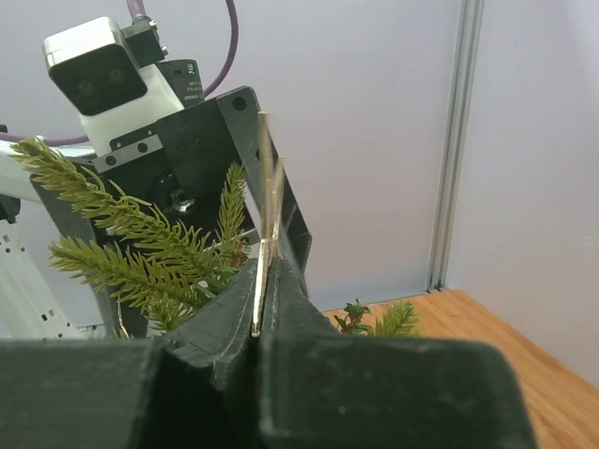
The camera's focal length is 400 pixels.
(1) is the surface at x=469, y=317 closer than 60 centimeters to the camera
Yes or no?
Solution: no
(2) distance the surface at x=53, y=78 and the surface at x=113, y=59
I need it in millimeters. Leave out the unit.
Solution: 31
